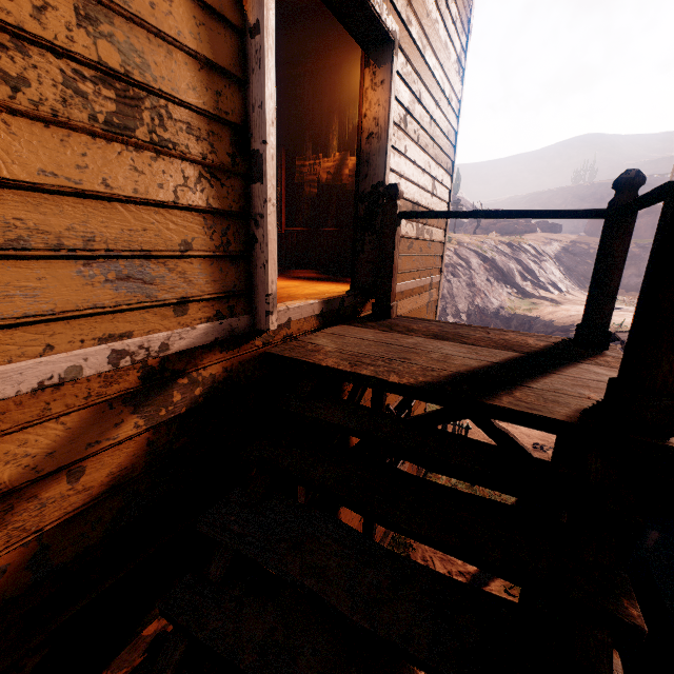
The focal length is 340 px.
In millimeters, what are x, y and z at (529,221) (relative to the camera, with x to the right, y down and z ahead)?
(25183, -15110, 44156)

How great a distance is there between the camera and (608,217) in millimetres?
2244

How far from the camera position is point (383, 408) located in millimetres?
3500

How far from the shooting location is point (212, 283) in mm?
1746

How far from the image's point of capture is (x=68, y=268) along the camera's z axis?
1.21m

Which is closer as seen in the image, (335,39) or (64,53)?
(64,53)

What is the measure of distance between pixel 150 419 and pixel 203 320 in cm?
53

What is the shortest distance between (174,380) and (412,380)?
1.18 meters

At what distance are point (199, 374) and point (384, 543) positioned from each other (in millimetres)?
4865

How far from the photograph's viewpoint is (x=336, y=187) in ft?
22.1

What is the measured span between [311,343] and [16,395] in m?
1.45

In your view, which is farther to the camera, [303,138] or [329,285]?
[303,138]

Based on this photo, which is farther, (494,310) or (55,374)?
(494,310)

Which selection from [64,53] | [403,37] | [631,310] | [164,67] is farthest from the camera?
[631,310]

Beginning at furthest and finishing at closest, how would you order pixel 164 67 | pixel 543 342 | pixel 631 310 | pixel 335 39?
pixel 631 310 → pixel 335 39 → pixel 543 342 → pixel 164 67

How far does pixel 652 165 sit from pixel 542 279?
250ft

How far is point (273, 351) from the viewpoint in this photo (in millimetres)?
2068

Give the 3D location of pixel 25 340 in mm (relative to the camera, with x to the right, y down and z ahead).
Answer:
(-1044, 12, 1131)

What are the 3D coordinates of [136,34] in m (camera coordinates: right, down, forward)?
(-0.76, -1.14, 1.27)

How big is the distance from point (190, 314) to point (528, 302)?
89.4 feet

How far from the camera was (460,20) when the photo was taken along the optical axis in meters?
4.75

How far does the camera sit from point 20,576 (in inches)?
47.9

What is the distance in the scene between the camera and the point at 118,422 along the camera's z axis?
1.44m
